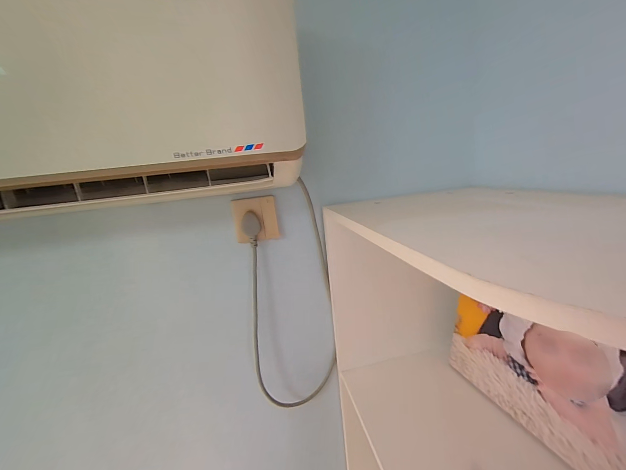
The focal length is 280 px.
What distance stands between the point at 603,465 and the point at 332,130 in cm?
70.9

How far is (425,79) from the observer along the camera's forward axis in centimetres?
61.1

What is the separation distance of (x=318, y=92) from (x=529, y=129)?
1.430 feet

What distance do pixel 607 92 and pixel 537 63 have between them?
0.122 meters

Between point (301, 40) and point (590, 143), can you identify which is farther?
point (301, 40)

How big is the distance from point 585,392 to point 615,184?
1.081ft

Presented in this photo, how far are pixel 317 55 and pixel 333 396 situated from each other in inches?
33.46

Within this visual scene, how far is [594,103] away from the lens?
46.1 centimetres

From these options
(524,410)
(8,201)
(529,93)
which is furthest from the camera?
(529,93)

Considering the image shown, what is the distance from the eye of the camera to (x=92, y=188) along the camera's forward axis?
0.407 m

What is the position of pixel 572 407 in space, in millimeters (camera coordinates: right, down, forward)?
(382, 255, 406)

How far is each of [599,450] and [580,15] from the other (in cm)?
65.6

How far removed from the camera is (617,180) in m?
0.447

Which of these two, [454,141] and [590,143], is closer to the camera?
[590,143]

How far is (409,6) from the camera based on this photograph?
0.579m

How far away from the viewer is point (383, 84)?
63.1 centimetres

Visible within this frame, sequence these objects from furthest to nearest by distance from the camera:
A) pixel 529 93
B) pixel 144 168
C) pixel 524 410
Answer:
pixel 529 93 → pixel 524 410 → pixel 144 168

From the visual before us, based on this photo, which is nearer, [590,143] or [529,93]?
[590,143]

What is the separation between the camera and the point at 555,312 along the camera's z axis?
5.80 inches

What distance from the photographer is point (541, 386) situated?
44.7cm

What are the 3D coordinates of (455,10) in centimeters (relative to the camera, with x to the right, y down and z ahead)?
(28.6, -45.2, 55.4)

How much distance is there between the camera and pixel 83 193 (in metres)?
0.392

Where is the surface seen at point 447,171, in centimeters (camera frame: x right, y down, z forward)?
(31.7, -14.9, 64.9)
